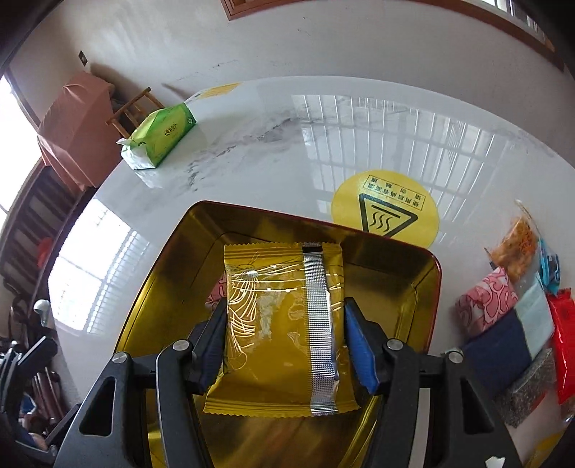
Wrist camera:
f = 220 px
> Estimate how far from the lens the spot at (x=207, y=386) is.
6.6 centimetres
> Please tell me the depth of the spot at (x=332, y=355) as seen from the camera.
8.9 centimetres
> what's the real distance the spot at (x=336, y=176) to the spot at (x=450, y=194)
11.6 centimetres
